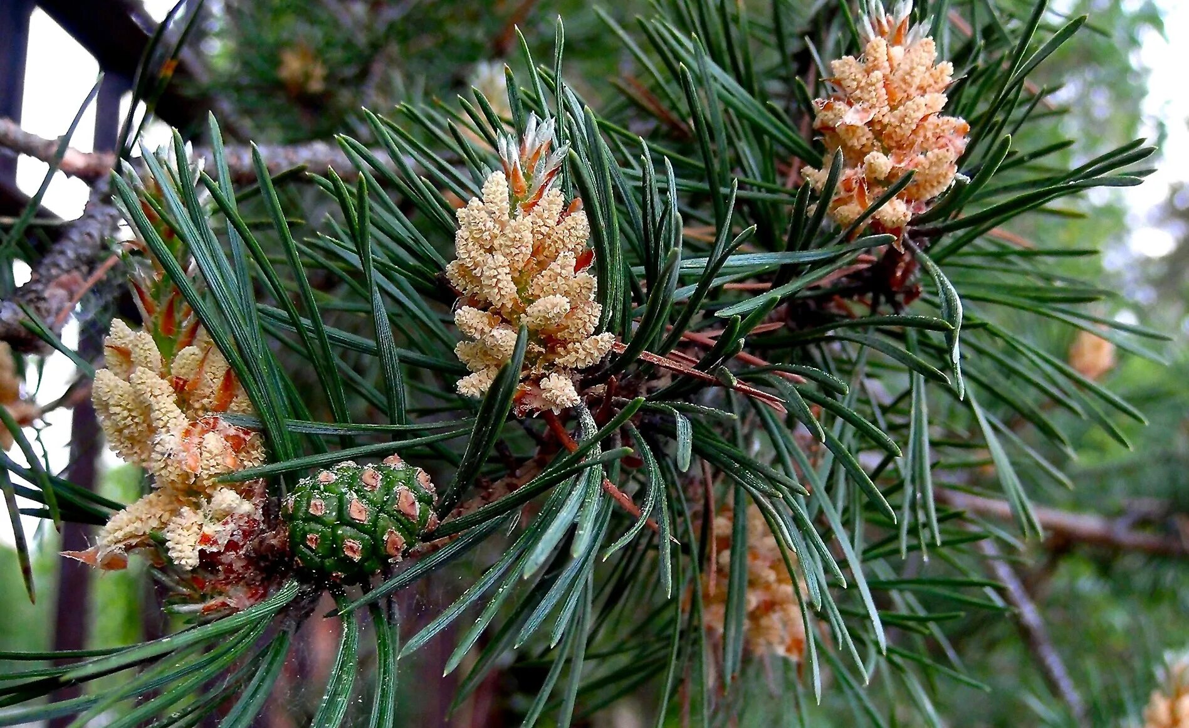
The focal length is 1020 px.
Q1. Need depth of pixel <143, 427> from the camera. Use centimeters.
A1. 17.4 cm

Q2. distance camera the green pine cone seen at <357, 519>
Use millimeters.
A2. 174 mm

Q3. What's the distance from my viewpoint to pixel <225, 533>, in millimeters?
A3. 172 mm

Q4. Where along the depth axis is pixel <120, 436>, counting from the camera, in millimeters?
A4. 174 mm

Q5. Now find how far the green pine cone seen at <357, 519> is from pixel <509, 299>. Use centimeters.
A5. 4.6 cm

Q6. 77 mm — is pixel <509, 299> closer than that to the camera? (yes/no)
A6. no

